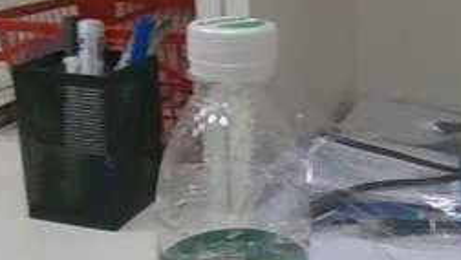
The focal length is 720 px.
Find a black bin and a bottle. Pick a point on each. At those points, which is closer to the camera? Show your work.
Black bin: at (88, 130), depth: about 47.0 cm
Bottle: at (231, 196), depth: about 25.5 cm
Depths: 25.5 < 47.0
Answer: bottle
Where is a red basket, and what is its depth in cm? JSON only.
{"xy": [32, 26], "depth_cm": 58.7}
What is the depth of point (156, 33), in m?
0.509
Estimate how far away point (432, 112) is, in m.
0.677
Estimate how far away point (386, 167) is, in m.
0.495
